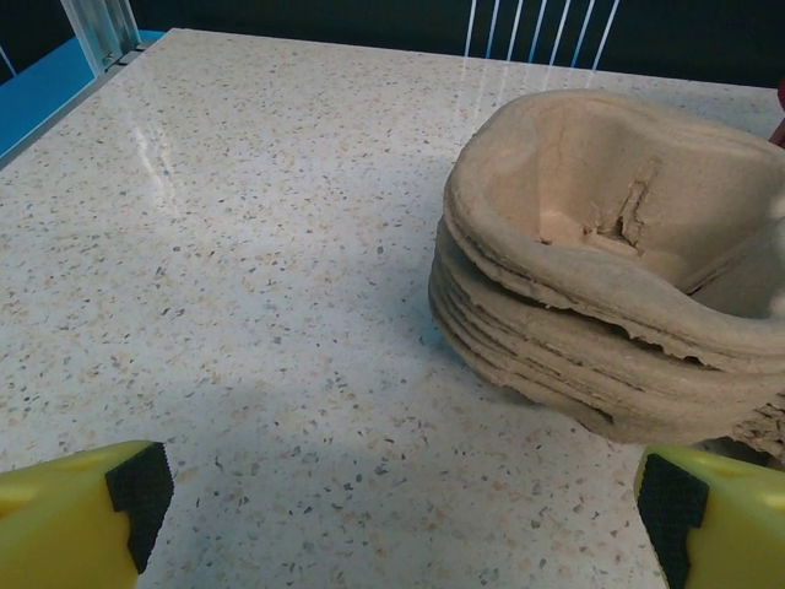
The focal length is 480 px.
Would the carriers remain out ahead of the end effector after it moves 50 mm forward? (Y/N)
=> N.
Shift needed to aim at the carriers, excluding any forward motion (millimeters)? No need to be exact.
=> 49 mm to the right and 28 mm up.
